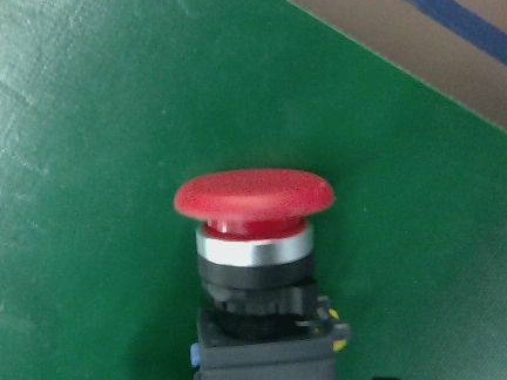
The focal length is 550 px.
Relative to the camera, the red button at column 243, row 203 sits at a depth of 13 centimetres.
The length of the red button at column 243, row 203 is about 4 centimetres.
